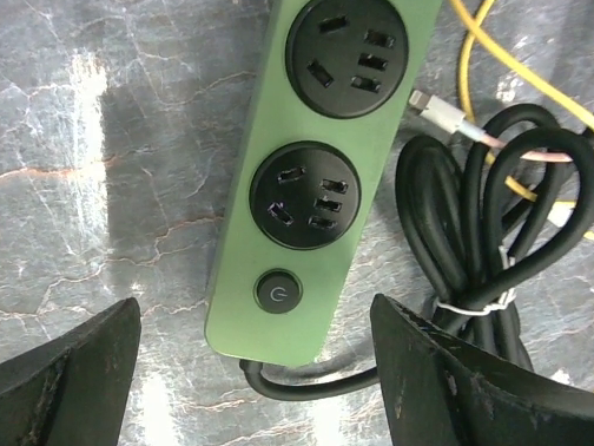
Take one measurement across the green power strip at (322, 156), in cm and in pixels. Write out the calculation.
Physical size ≈ 4.7 cm
Opposite edges: (246, 132), (381, 175)
Apparent size = √((381 - 246)² + (175 - 132)²) = 142 px
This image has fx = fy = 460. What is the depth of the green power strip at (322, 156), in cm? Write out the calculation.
Depth = focal length · physical size / apparent size = 460 · 4.7 / 142 = 15.2 cm
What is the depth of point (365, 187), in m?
0.154
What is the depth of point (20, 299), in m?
0.185
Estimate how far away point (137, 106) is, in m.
0.162
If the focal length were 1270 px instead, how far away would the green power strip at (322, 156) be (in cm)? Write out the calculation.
Depth = focal length · physical size / apparent size = 1270 · 4.7 / 142 = 42.0 cm
